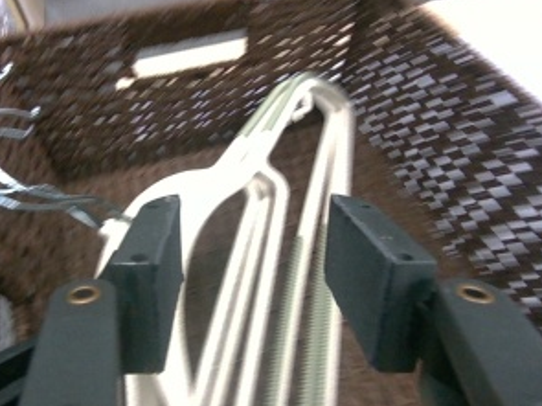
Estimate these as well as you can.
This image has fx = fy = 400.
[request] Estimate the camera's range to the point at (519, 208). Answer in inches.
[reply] 9.1 in
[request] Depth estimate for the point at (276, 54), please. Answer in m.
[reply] 0.307 m
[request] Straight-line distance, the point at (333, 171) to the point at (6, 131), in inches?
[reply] 8.9 in
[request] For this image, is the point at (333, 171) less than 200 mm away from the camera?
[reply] No
